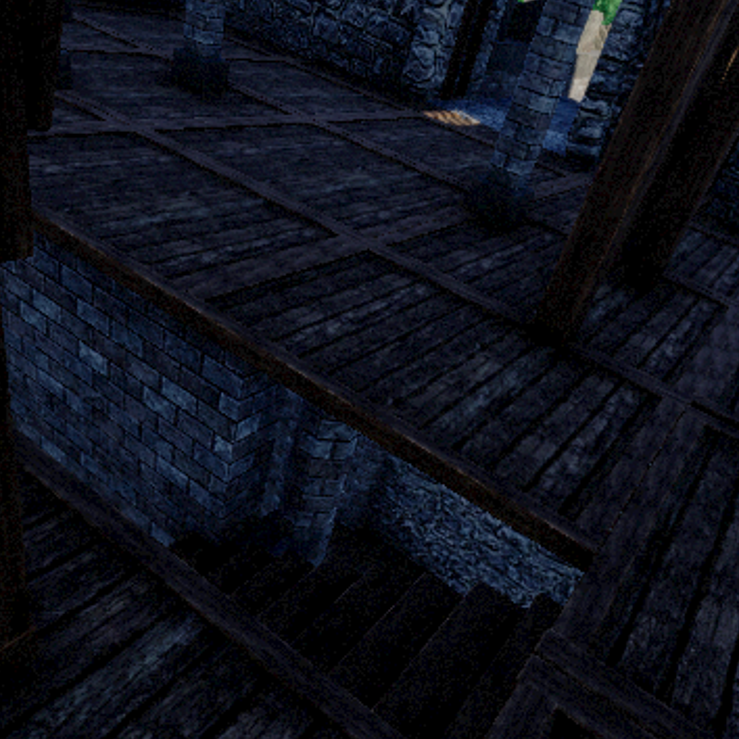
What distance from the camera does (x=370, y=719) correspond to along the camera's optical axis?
216cm

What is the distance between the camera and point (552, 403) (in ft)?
14.7

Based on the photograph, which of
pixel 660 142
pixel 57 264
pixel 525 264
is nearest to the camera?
pixel 660 142

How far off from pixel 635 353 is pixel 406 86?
9.19 metres

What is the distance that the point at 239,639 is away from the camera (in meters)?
2.31

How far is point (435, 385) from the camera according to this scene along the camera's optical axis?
431 cm

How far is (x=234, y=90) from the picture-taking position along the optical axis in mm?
9995

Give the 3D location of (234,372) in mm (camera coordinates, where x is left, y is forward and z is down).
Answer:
(891, 4426, 45)

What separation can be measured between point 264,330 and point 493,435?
1.60 metres

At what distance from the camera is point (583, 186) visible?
1051 centimetres

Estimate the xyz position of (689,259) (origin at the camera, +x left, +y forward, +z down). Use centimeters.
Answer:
(-392, 849, -128)

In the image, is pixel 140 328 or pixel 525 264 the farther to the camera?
pixel 525 264

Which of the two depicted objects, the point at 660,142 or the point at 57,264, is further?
the point at 57,264

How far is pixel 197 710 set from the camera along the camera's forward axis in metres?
2.07

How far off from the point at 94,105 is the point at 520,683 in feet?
24.3

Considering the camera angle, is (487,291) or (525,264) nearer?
(487,291)

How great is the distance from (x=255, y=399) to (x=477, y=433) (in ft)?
5.25

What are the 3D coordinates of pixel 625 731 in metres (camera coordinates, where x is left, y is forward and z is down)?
(-0.96, 2.36, 1.37)

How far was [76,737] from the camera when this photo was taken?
191cm

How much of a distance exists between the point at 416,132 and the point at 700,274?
4.85 m

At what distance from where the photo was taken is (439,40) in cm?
1258

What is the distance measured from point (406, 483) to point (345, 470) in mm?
11065

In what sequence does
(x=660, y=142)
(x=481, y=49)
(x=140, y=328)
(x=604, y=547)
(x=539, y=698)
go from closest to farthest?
1. (x=539, y=698)
2. (x=604, y=547)
3. (x=660, y=142)
4. (x=140, y=328)
5. (x=481, y=49)
